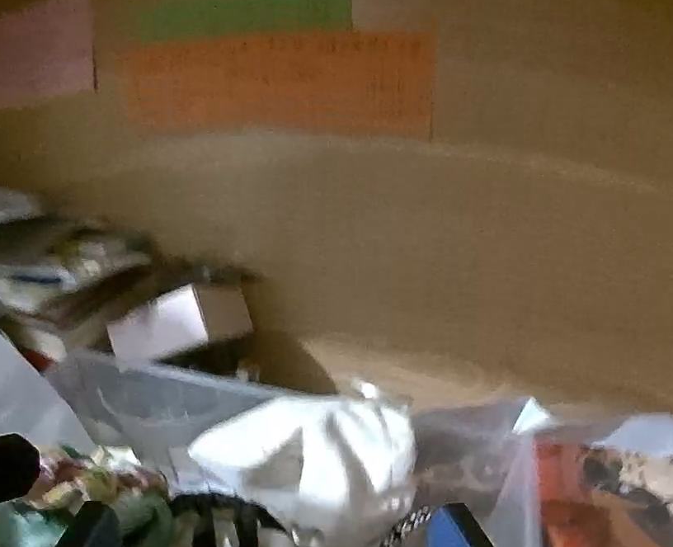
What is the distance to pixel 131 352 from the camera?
0.30 metres

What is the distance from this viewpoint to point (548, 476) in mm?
310

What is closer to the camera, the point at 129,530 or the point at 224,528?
the point at 129,530

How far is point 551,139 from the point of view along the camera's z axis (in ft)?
0.89

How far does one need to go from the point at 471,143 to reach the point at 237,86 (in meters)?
0.15

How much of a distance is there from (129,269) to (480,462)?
247 mm

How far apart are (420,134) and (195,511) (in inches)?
9.25

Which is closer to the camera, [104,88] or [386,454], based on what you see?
[386,454]

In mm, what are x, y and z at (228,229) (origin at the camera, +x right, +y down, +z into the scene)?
(-73, -31, 347)

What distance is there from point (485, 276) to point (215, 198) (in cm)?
18.4

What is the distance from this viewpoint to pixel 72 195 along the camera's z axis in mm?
369

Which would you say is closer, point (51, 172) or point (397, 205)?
point (397, 205)

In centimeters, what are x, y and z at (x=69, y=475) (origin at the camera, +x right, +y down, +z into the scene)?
(-10.0, 7.3, 16.0)

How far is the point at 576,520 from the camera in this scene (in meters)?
0.27

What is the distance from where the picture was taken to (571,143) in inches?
10.57

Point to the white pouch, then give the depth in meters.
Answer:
(328, 457), 0.184 meters

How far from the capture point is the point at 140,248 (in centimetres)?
35.7

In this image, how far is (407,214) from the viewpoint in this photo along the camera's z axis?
311 millimetres
